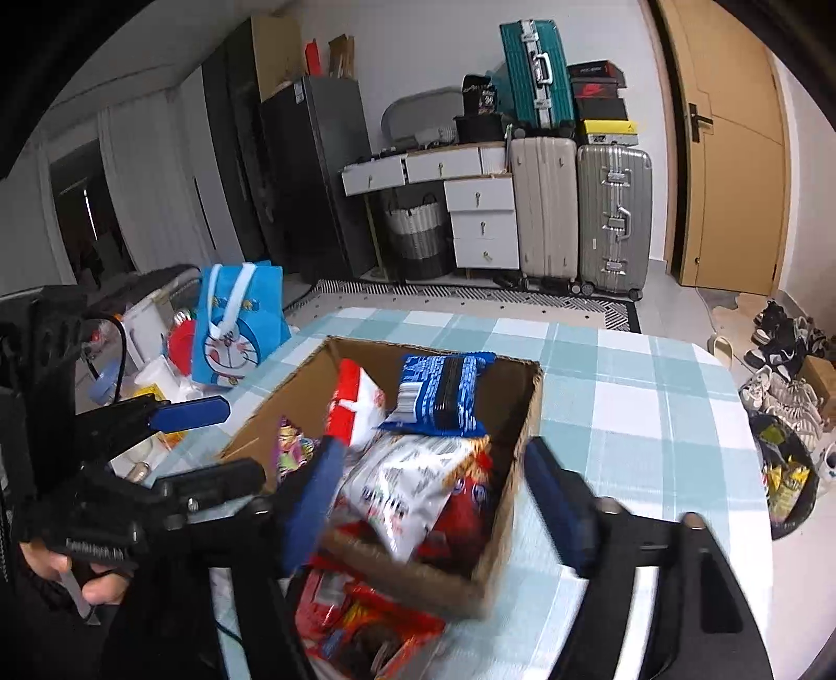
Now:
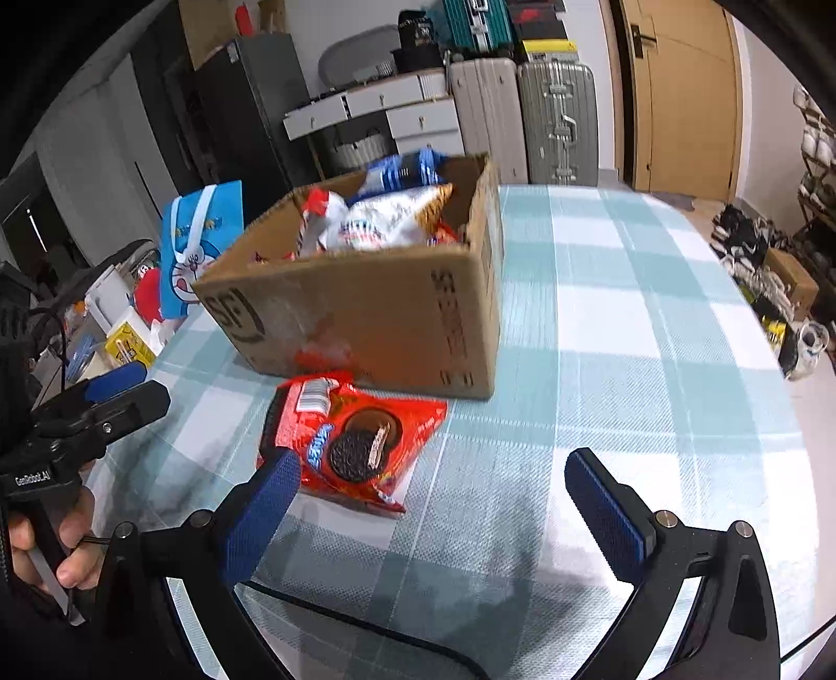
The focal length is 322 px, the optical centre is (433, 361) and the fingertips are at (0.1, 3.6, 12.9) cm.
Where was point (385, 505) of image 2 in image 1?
out of view
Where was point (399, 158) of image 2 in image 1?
[439, 369]
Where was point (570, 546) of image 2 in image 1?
out of view
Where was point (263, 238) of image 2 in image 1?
[292, 393]
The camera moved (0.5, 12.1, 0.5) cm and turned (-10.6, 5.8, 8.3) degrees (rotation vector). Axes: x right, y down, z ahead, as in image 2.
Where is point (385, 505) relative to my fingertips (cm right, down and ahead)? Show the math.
Same point in image 1: out of view, so can't triangulate
Estimated depth ≈ 15.7 cm
Right of the camera ≈ -2.6 cm
Down from the camera ≈ 7.6 cm
Offset = (right, down, depth) − fingertips = (-2.6, 7.6, 15.7) − (0.1, 3.6, 12.9) = (-2.7, 4.0, 2.8) cm
Between the fingers? no
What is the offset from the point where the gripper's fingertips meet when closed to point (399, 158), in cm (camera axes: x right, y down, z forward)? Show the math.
Same point in image 1: (439, 369)
Lens distortion: too large to triangulate
Estimated depth ≈ 20.8 cm
Right of the camera ≈ -2.6 cm
Down from the camera ≈ -15.5 cm
Offset = (right, down, depth) − fingertips = (-2.6, -15.5, 20.8) − (0.1, 3.6, 12.9) = (-2.7, -19.1, 7.9) cm
Between the fingers? no
